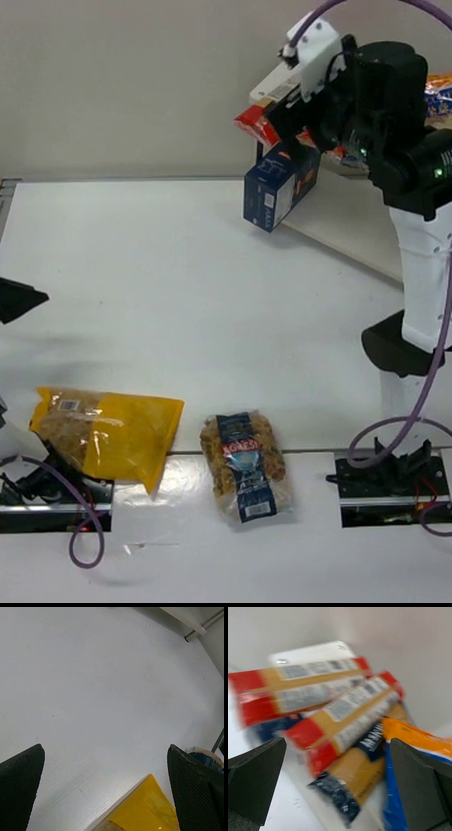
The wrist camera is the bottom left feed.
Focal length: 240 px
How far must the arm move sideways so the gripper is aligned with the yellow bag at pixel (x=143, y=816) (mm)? right 52 mm
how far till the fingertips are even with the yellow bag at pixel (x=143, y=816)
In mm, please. about 35 mm
